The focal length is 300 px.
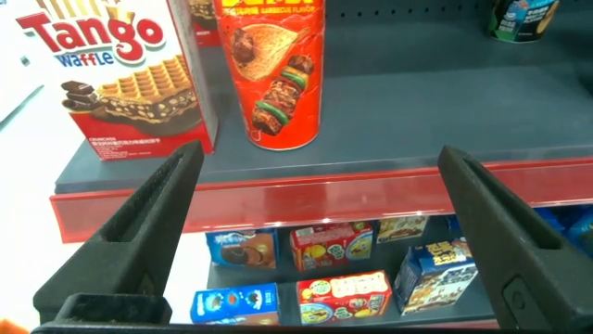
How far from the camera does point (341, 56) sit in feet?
1.171

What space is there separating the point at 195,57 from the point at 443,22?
1.208ft

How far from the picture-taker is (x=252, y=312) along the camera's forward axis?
46.6 cm

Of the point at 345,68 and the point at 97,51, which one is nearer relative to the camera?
the point at 97,51

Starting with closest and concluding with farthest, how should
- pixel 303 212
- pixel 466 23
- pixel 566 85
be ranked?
pixel 303 212, pixel 566 85, pixel 466 23

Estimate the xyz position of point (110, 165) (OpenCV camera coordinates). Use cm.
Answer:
(-14.4, -0.3, 23.1)

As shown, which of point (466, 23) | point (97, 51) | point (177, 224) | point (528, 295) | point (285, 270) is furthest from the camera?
point (285, 270)

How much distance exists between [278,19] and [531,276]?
17.8cm

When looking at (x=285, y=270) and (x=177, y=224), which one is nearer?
(x=177, y=224)

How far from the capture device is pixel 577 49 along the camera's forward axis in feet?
1.177

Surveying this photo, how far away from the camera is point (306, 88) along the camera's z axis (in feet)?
0.722

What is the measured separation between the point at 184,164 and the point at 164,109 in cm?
12.3

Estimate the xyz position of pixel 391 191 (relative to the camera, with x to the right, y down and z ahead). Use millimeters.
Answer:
(73, 17, 233)

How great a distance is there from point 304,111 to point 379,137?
69mm

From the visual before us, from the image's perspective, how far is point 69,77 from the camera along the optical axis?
185 millimetres

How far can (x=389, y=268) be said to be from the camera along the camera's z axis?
58.8cm

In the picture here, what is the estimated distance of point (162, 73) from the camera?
198 mm

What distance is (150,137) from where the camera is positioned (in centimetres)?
22.4

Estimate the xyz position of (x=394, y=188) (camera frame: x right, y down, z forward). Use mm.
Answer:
(75, 14, 232)

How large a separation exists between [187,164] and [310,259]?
0.503 m

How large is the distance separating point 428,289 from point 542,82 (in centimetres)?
32.9

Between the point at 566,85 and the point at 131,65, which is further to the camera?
the point at 566,85

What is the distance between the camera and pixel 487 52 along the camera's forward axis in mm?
358
